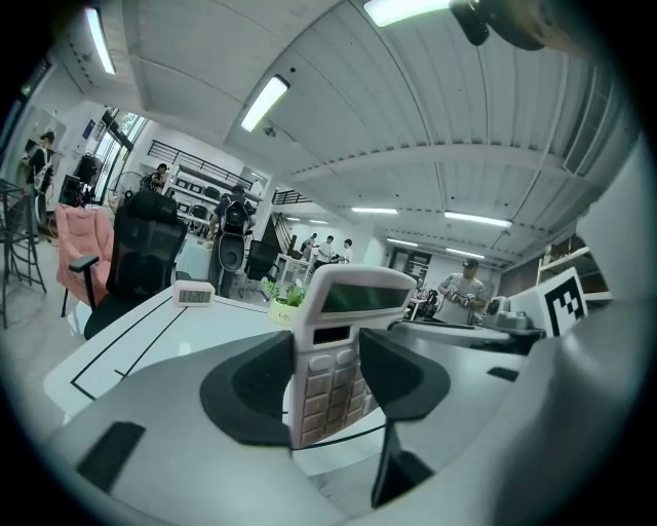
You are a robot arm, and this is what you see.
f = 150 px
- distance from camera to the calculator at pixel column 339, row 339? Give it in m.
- Approx. 0.087 metres
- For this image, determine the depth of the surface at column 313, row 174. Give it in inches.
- Approx. 127.9 inches
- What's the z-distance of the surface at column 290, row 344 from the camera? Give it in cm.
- Approx. 7.8 centimetres
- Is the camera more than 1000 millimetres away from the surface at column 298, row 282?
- No
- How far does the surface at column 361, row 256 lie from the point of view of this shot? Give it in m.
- Approx. 5.051 metres
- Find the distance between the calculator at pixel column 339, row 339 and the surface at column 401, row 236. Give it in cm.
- Approx. 570.6 centimetres
